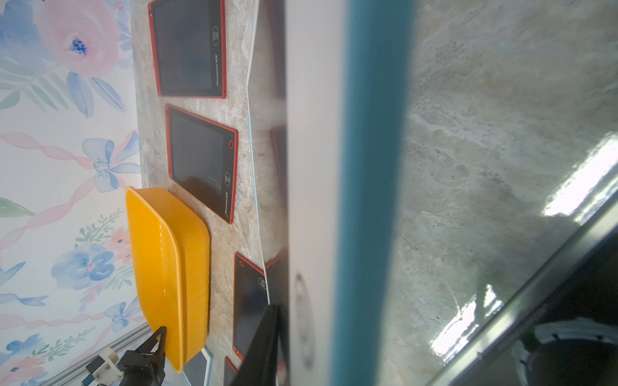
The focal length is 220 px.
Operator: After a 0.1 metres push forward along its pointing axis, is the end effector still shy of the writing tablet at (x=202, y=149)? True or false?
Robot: True
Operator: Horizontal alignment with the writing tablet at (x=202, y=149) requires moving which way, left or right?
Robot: From what I can see, left.
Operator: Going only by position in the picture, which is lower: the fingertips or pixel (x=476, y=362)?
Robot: Pixel (x=476, y=362) is lower in the picture.
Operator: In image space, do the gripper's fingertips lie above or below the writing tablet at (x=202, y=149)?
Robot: In the camera image, the gripper's fingertips are below the writing tablet at (x=202, y=149).
